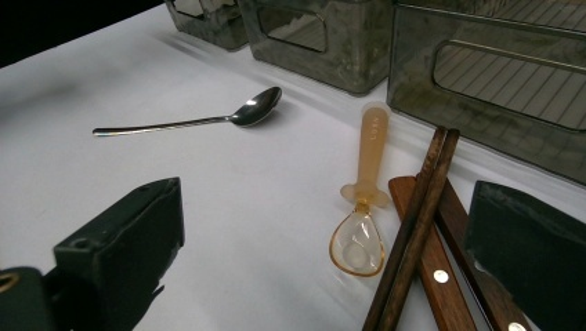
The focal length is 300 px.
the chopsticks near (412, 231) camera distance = 146 mm.
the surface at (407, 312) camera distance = 134 mm.
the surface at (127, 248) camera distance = 63 mm.
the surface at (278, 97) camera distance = 232 mm.
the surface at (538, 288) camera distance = 65 mm.
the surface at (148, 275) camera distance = 71 mm.
